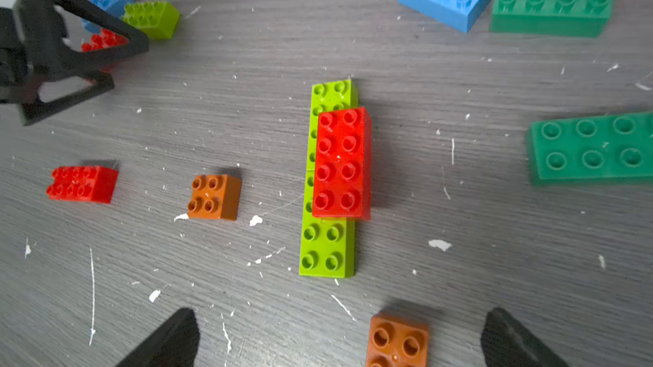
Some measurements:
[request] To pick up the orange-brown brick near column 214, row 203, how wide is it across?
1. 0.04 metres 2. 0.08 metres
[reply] 1. 0.04 metres
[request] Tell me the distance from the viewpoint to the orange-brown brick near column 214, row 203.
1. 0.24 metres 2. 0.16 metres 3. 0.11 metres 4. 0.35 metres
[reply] 1. 0.24 metres
